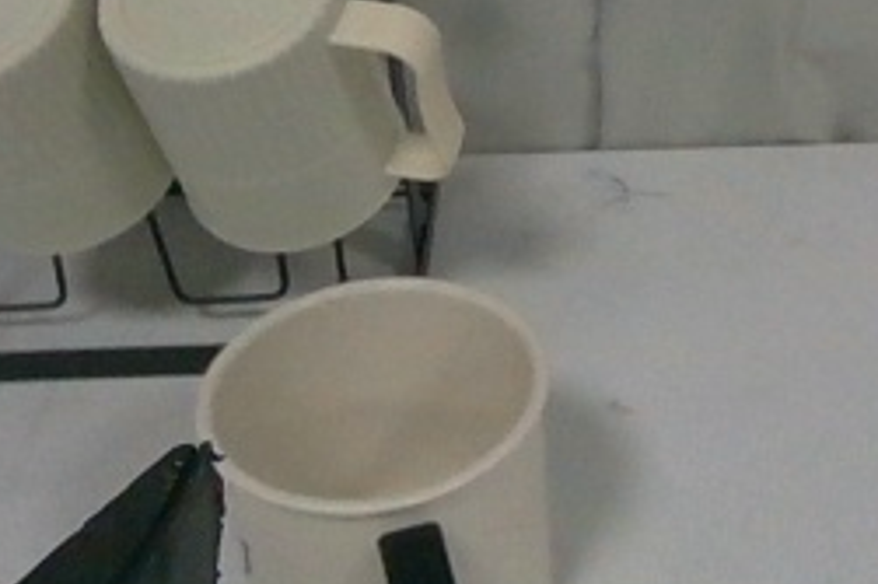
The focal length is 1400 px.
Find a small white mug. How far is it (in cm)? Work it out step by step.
Position in the image: (246, 47)
Edge pixels: (154, 129), (397, 5)
Size in pixels = sqrt((397 - 154)^2 + (129 - 5)^2) = 273 px
Actual size: about 8.5 cm
Distance = focal length * actual size / size in pixels = 1400 * 8.5 / 273 = 43.6 cm
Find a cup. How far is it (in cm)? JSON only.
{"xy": [372, 421], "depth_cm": 43.9}
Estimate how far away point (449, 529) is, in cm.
34.5
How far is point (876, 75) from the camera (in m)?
0.608
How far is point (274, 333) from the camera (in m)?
0.396
